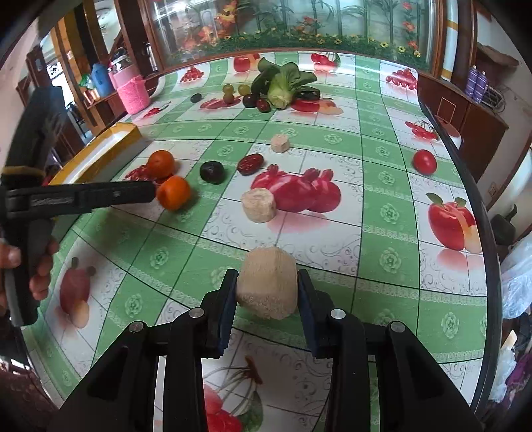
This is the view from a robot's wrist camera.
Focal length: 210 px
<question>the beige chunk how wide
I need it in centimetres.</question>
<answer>3.2 cm</answer>
